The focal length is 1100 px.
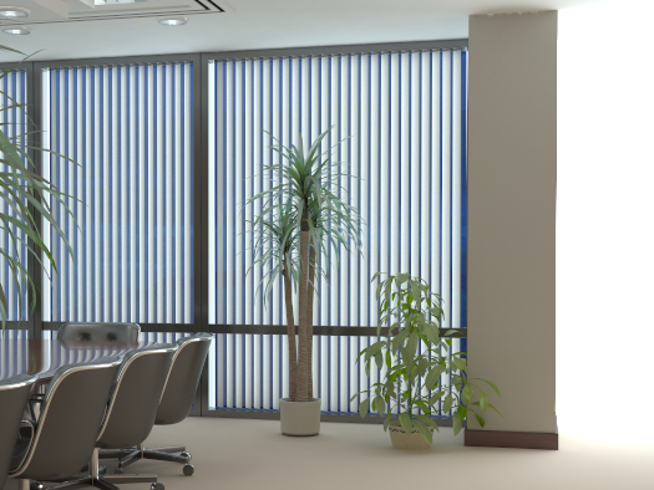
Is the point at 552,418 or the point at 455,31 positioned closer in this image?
the point at 552,418

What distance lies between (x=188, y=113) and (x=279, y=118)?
2.55ft

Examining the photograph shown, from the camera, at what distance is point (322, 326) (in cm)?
893

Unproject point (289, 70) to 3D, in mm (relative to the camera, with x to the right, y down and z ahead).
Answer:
(-314, -1445, 9139)

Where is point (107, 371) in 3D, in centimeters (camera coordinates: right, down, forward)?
(-102, 59, 503)

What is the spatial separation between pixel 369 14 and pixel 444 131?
143cm

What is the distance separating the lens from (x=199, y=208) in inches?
358

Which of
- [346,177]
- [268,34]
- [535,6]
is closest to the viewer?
[535,6]

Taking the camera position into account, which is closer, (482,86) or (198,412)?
(482,86)

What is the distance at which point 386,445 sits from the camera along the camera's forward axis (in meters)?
7.79

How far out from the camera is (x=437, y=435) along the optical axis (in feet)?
27.1

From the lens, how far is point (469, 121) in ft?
25.8

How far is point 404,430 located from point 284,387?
5.59 feet

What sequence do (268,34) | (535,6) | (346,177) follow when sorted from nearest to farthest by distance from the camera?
1. (535,6)
2. (268,34)
3. (346,177)

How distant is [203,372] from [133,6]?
316 centimetres

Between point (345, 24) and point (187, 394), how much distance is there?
308cm

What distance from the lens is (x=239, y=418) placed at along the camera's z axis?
29.6ft

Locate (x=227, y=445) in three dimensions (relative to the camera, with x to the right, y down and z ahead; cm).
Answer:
(-71, 143, 771)

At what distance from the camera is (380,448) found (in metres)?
7.69

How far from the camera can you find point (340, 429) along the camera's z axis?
8.50 metres

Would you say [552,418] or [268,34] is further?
[268,34]

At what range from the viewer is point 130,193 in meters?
9.39

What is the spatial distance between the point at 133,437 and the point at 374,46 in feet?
14.0
